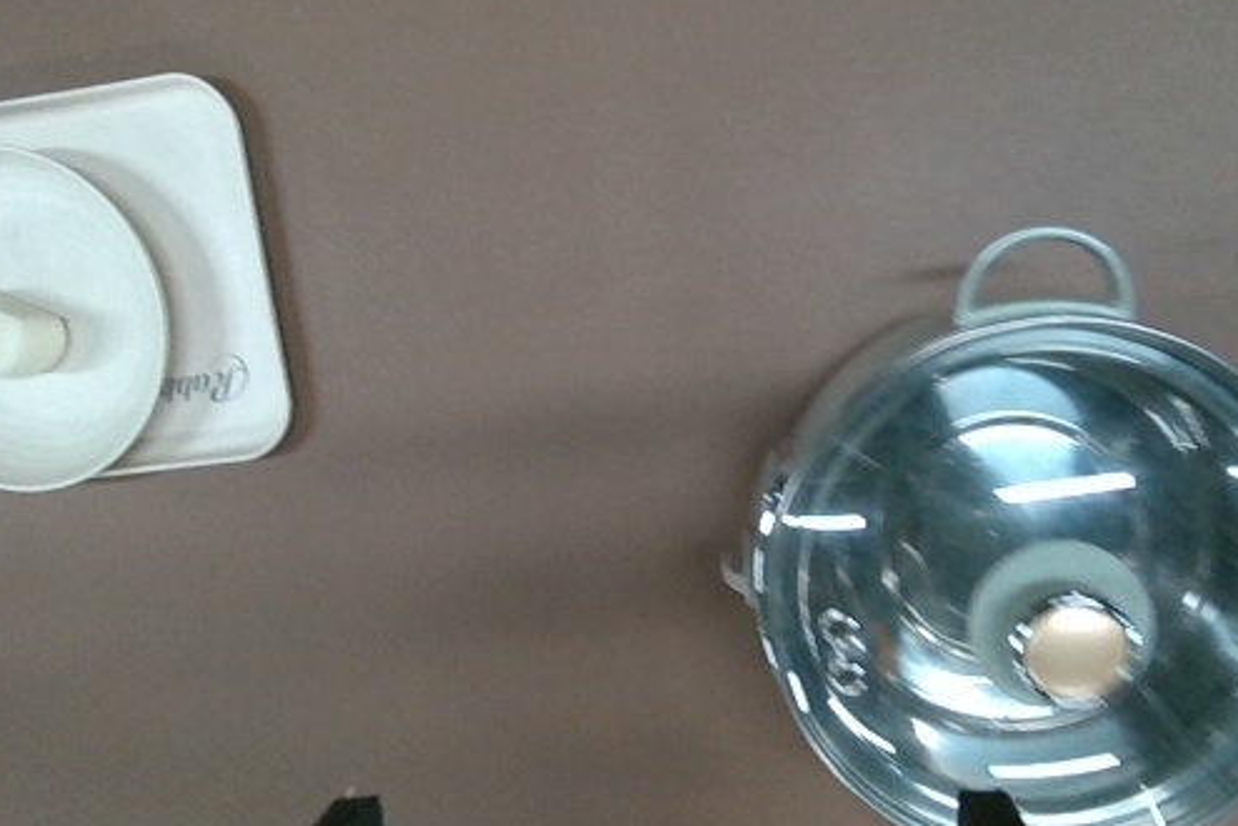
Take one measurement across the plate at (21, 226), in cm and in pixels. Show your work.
Actual size ~ 19.5 cm
Opposite edges: (50, 161), (50, 489)
Apparent size = 489 - 161 = 328 px
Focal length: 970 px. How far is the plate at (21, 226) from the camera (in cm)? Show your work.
Depth = focal length * actual size / apparent size = 970 * 19.5 / 328 = 57.7 cm
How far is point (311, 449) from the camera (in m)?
0.57
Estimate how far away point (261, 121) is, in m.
0.55
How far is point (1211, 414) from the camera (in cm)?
40.7
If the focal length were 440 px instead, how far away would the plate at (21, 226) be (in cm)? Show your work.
Depth = focal length * actual size / apparent size = 440 * 19.5 / 328 = 26.2 cm
